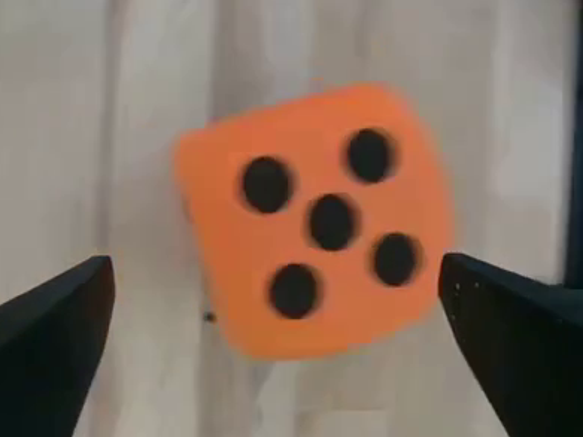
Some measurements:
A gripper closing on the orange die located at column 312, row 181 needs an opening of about 8.2cm.
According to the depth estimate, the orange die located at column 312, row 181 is 14.2cm from the camera.
